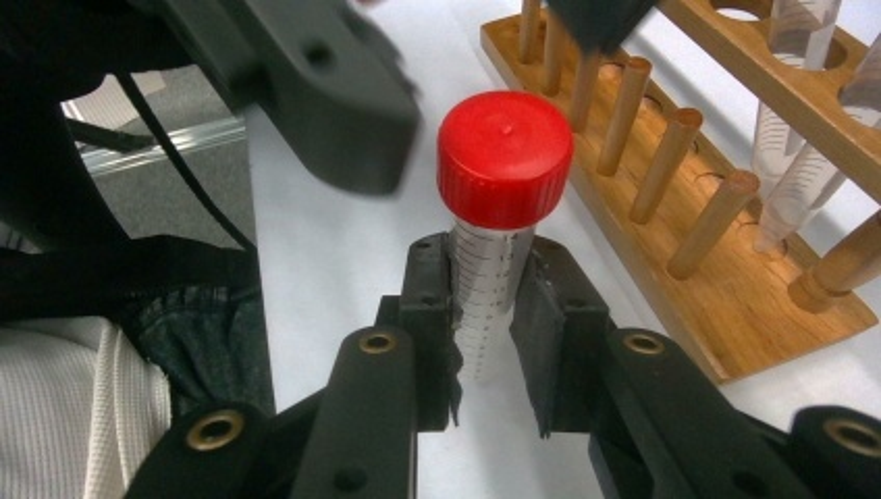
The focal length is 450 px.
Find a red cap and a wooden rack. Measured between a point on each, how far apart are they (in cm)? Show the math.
Red cap: pixel (503, 136), depth ≈ 5.6 cm
Wooden rack: pixel (730, 314), depth ≈ 17.3 cm
Difference across the image ≈ 11.1 cm
Depth difference = 17.3 − 5.6 = 11.7 cm
Total distance = √(difference across the image² + depth difference²) = √(11.1² + 11.7²) = 16.1 cm
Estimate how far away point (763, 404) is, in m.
0.170
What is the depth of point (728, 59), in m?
0.155
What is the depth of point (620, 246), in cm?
20.3
